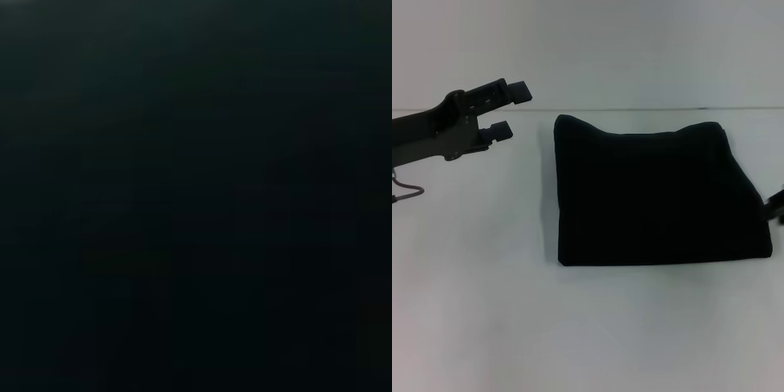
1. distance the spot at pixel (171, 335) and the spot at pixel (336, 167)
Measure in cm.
7.7 centimetres
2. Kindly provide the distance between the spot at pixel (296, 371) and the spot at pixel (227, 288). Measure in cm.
3.6 centimetres
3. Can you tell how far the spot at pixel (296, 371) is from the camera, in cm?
26.5 centimetres
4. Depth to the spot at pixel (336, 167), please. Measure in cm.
27.4 centimetres
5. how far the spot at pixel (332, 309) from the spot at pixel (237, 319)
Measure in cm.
3.2 centimetres
